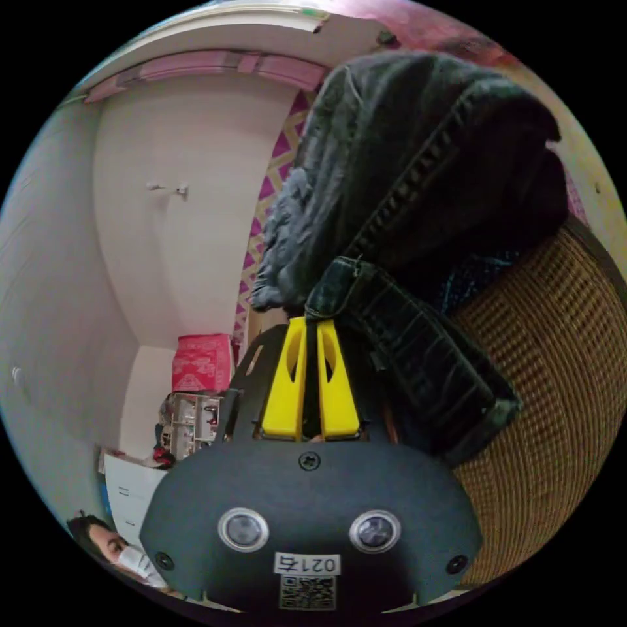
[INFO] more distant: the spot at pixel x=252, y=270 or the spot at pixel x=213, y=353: The spot at pixel x=213, y=353
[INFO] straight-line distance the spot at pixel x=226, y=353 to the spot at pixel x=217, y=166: 8 ft
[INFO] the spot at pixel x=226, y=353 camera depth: 9 ft
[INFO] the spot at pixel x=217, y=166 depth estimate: 4 ft
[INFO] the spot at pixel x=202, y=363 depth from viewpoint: 8 ft
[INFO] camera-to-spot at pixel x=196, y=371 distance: 8 ft
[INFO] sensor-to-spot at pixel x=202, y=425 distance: 7 ft
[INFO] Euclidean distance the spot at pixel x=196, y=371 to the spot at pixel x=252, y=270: 6 ft
